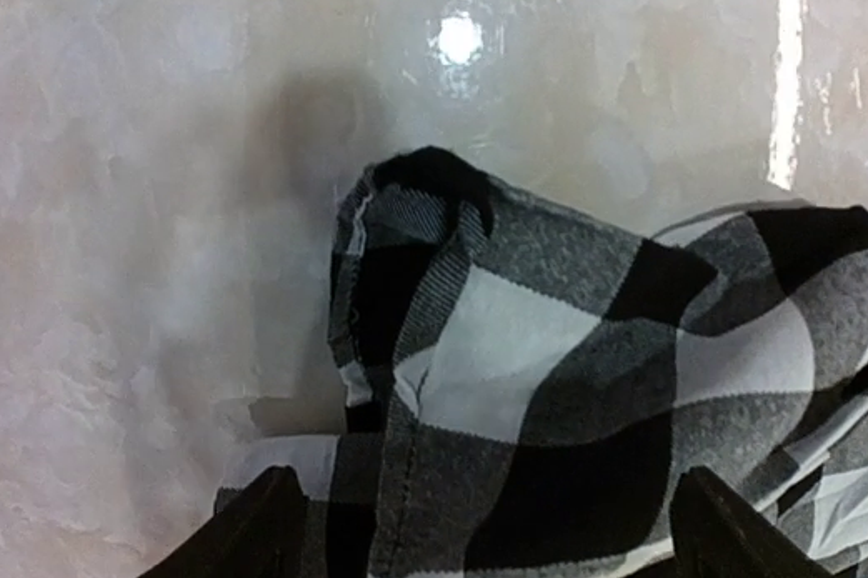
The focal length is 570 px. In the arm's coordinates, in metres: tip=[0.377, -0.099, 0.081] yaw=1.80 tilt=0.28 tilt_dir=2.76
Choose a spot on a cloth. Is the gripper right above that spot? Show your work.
Cloth: at (543, 360)
Going straight down, the gripper lands at: (459, 390)
Gap right in the picture ≈ 0.022 m
Gap up in the picture ≈ 0.005 m
Picture right, in the arm's axes = (cos(yaw), sin(yaw)) = (cos(1.80), sin(1.80)) = (-0.227, 0.974)
Picture up, in the arm's axes = (-sin(yaw), cos(yaw)) = (-0.974, -0.227)
Move = gap right × picture right + gap up × picture up = 0.022 × (-0.227, 0.974) + 0.005 × (-0.974, -0.227) = (-0.010, 0.020) m
Target = tip + move = (0.377, -0.099) + (-0.010, 0.020) = (0.367, -0.079) m
Length of the move = √((-0.010)² + 0.020²) = 0.022 m
Lined up (within 0.02 m)? 0.022 ≥ 0.02, so no
